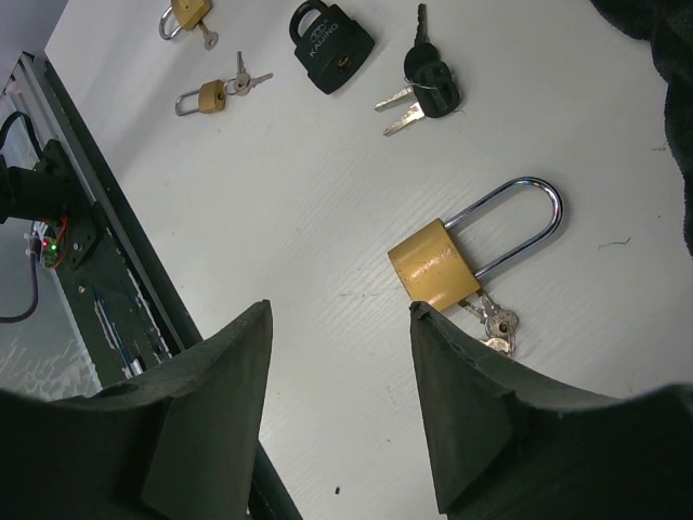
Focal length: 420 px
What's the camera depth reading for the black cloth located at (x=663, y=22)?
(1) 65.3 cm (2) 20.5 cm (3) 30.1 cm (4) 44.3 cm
2
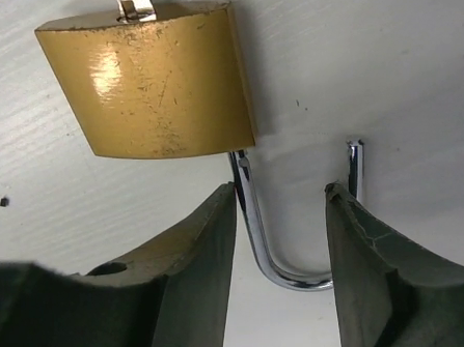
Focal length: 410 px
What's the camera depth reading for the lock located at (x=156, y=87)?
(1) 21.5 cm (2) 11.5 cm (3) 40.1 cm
2
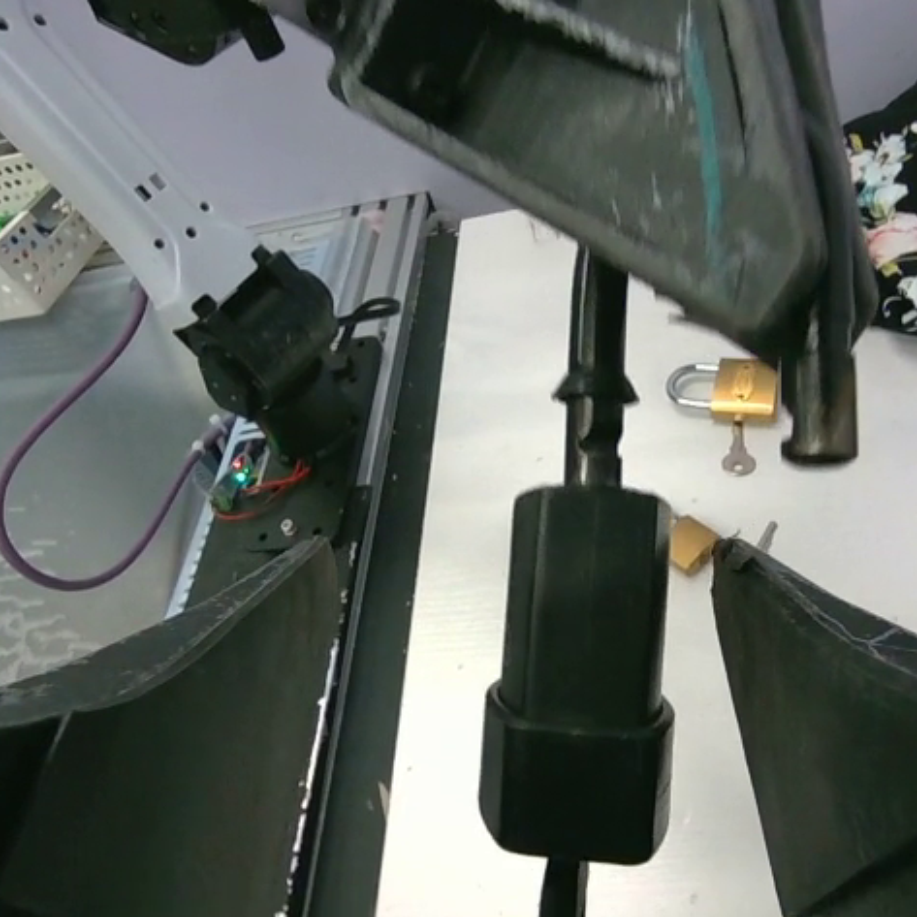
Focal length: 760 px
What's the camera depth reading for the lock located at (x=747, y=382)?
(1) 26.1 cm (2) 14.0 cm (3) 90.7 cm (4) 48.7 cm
4
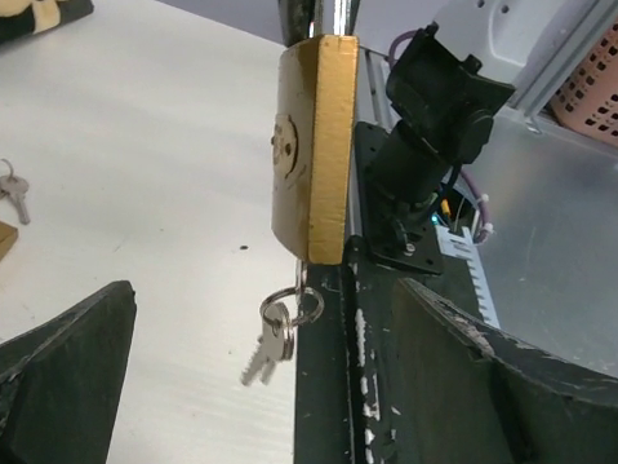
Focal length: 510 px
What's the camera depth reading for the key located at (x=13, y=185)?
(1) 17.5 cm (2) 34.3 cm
2
